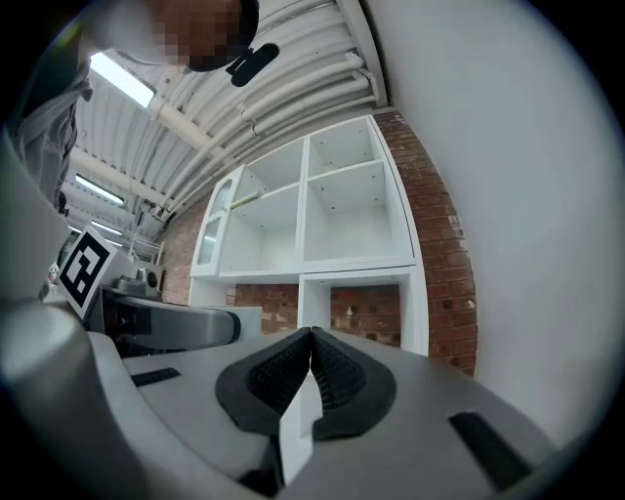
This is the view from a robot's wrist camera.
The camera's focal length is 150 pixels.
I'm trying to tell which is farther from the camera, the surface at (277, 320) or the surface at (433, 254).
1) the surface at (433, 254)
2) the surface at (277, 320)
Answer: 2) the surface at (277, 320)
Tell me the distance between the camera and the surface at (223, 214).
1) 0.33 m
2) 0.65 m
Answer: 2) 0.65 m
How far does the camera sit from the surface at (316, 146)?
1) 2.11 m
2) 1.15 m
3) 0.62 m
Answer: 3) 0.62 m
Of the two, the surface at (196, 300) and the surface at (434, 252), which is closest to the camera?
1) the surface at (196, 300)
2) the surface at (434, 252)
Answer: 2) the surface at (434, 252)
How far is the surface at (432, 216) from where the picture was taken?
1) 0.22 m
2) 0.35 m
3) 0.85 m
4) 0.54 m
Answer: 4) 0.54 m
